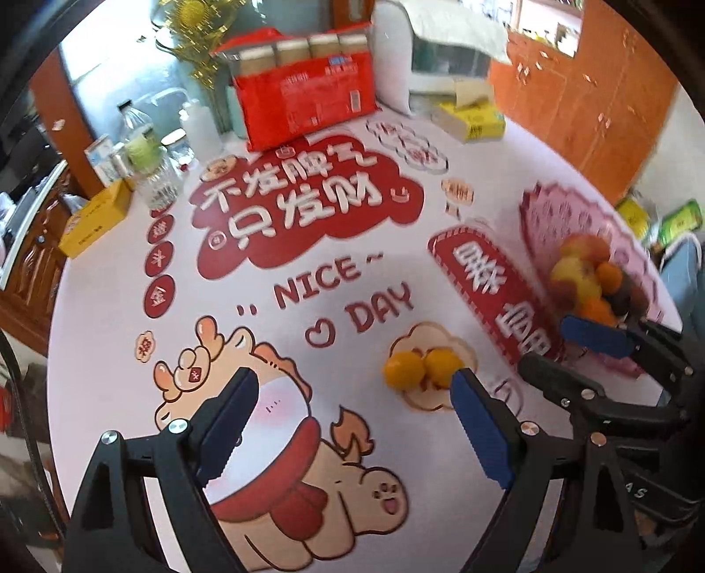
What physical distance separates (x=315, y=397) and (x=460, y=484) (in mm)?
156

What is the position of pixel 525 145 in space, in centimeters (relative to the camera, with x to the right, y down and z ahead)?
(40.7, -35.8, 45.8)

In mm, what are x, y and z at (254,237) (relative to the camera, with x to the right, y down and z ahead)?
(-122, -77, 321)

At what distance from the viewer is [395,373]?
21.4cm

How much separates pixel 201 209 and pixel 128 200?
0.237 m

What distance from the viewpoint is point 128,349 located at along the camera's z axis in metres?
0.248

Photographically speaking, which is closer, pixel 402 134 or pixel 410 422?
pixel 410 422

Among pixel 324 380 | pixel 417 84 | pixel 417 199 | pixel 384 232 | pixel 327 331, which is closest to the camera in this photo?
pixel 324 380

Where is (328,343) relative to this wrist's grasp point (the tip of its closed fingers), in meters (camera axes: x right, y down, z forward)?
(-0.021, 0.007, 0.123)

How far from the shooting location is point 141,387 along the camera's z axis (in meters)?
0.227

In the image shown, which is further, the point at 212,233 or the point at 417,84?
the point at 417,84

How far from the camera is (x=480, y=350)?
0.805ft

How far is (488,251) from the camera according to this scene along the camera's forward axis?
0.998ft

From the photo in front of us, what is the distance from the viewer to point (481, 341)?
0.819 feet

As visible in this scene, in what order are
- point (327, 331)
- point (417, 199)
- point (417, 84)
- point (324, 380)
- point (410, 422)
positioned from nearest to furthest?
1. point (410, 422)
2. point (324, 380)
3. point (327, 331)
4. point (417, 199)
5. point (417, 84)

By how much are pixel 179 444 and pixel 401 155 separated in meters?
0.466

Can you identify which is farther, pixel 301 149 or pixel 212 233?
pixel 301 149

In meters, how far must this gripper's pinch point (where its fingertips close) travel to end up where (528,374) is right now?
0.097

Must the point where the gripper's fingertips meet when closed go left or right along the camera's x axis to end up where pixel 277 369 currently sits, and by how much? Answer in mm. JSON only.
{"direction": "left", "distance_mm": 68}

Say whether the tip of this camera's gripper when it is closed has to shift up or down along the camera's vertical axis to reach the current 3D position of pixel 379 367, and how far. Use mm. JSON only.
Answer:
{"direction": "down", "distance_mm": 28}

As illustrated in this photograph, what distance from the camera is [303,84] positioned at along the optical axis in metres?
0.351

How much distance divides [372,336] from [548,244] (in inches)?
10.65

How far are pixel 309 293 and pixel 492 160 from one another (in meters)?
0.422

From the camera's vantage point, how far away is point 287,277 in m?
0.291

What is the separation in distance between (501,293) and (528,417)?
0.464ft

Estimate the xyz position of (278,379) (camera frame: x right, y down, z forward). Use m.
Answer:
(-0.067, 0.074, 0.237)

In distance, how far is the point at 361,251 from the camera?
0.306 metres
